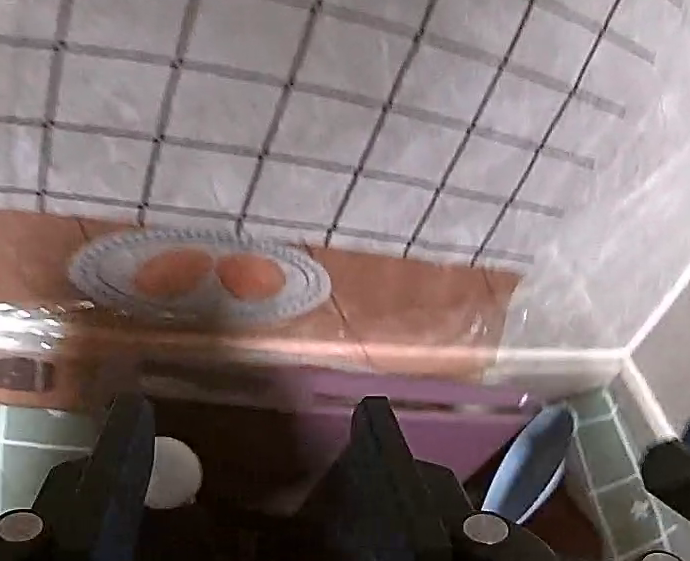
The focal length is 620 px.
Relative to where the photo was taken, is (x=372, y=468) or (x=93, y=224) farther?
(x=93, y=224)

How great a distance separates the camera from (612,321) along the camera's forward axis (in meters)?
0.386

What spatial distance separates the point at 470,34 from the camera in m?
0.215

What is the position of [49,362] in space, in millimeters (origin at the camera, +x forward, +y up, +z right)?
(256, -39, -133)

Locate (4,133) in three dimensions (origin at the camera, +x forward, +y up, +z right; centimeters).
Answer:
(18.9, 5.2, -11.9)

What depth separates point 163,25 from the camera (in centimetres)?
18.2

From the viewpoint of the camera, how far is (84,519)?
78 millimetres

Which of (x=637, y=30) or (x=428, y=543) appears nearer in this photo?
(x=428, y=543)

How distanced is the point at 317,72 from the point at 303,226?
7.1 cm

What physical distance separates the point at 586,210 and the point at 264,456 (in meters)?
0.205

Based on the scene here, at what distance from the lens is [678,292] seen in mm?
385

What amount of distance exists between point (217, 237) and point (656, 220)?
0.819ft

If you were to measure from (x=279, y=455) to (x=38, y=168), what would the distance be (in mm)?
136

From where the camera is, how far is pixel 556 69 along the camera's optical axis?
0.776 ft

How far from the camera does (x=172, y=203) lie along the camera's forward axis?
0.231 metres

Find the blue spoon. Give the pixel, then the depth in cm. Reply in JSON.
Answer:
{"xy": [531, 464], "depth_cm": 24.2}

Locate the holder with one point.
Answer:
(246, 474)

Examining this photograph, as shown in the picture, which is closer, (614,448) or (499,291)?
(499,291)

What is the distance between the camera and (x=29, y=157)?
0.652 feet
